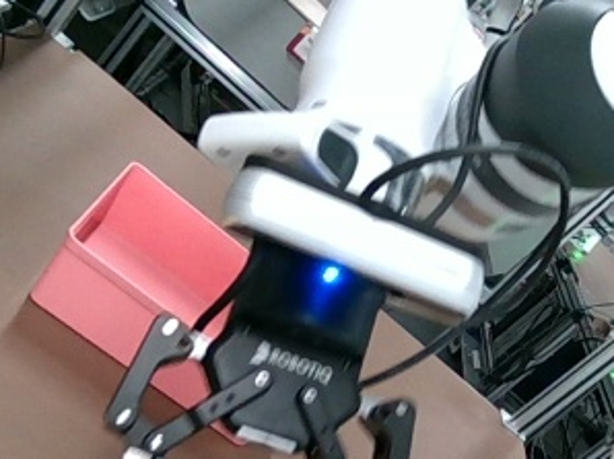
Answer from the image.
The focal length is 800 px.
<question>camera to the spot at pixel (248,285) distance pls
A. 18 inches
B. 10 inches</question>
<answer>A. 18 inches</answer>
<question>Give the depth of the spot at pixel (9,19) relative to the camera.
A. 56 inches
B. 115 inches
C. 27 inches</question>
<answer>A. 56 inches</answer>
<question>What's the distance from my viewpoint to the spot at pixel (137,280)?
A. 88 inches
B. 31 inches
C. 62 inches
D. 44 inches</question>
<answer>D. 44 inches</answer>
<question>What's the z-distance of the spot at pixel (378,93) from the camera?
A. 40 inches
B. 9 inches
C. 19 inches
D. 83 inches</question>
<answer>C. 19 inches</answer>
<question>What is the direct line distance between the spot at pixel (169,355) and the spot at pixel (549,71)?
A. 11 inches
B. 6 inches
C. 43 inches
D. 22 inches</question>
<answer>A. 11 inches</answer>
